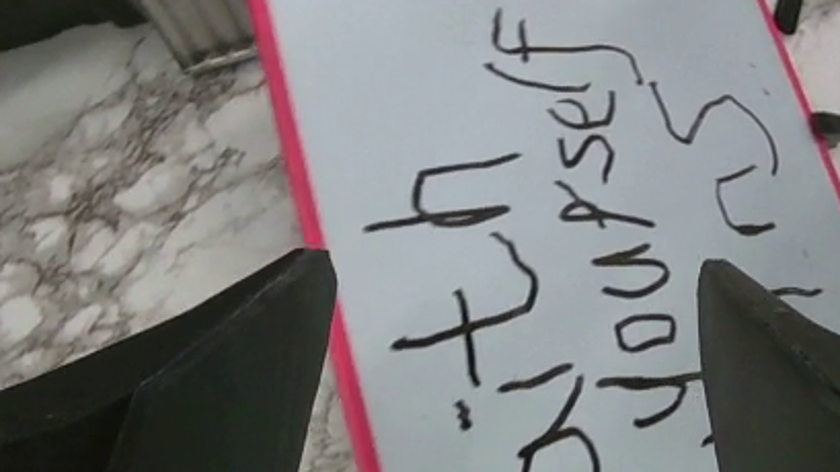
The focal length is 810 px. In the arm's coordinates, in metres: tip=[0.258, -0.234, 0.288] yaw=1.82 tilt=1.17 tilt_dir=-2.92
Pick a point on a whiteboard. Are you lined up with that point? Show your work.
Whiteboard: at (541, 111)
Spot straight below the gripper: (498, 344)
Error right in the picture ≈ 0.017 m
Error up in the picture ≈ 0.095 m
Picture right, in the arm's axes = (cos(yaw), sin(yaw)) = (cos(1.82), sin(1.82)) = (-0.247, 0.969)
Picture up, in the arm's axes = (-sin(yaw), cos(yaw)) = (-0.969, -0.247)
Move = error right · picture right + error up · picture up = 0.017 · (-0.247, 0.969) + 0.095 · (-0.969, -0.247) = (-0.096, -0.007) m
New position = tip + move = (0.258, -0.234) + (-0.096, -0.007) = (0.162, -0.241) m
Length of the move = √((-0.096)² + (-0.007)²) = 0.096 m
Lined up (within 0.02 m)? 0.096 ≥ 0.02, so no
